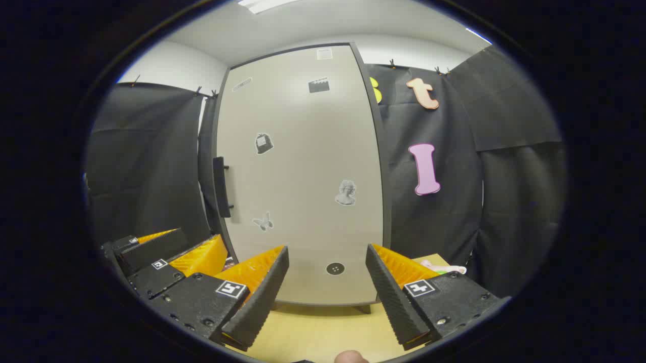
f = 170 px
Q1. Tell me the distance between the camera and the point at (424, 143).
A1. 32 inches.

Q2. Which object has the greater depth, the point at (395, 166) or the point at (258, 216)?
A2. The point at (395, 166).

Q3. Looking at this photo, what's the depth of the point at (309, 168)?
A3. 13 inches.

Q4. closer to camera: the point at (406, 112) or the point at (341, 98)?
A4. The point at (341, 98).

